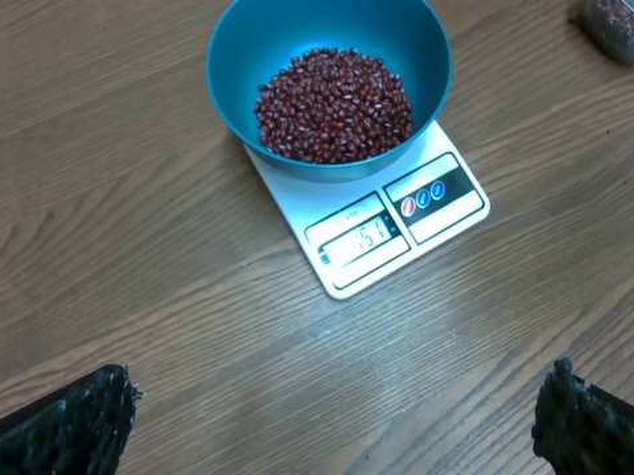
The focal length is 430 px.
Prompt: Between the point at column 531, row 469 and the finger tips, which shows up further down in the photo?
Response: The point at column 531, row 469

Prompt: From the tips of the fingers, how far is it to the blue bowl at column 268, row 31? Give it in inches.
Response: Approx. 12.6 in

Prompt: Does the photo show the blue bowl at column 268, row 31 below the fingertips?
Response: No

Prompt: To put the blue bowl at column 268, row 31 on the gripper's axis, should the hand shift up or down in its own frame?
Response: Up

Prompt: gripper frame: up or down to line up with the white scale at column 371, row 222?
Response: Down

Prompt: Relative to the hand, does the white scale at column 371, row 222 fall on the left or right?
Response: Right

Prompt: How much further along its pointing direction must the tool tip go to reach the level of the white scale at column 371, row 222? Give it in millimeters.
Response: Approx. 244 mm

